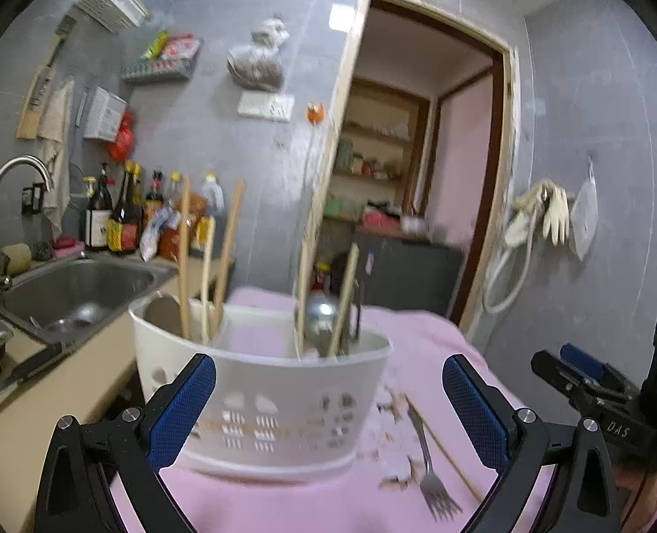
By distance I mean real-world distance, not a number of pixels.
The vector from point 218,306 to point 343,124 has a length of 2155 millimeters.
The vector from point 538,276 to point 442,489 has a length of 943 millimeters.
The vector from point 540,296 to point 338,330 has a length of 967 millimeters.
